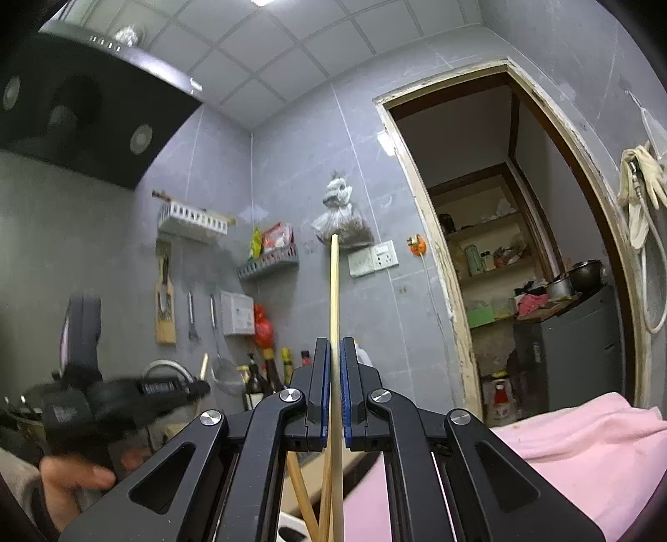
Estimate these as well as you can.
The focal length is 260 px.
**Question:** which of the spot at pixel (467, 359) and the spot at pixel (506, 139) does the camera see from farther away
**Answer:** The spot at pixel (506, 139).

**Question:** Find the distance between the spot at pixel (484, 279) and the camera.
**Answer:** Approx. 1.807 m.

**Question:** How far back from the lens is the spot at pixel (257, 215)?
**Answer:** Approx. 1.209 m.

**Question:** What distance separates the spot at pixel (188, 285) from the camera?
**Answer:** Approx. 0.811 m.

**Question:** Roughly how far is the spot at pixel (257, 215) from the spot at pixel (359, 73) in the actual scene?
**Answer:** Approx. 0.957 m.

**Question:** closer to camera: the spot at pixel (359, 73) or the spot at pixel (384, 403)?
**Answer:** The spot at pixel (384, 403).

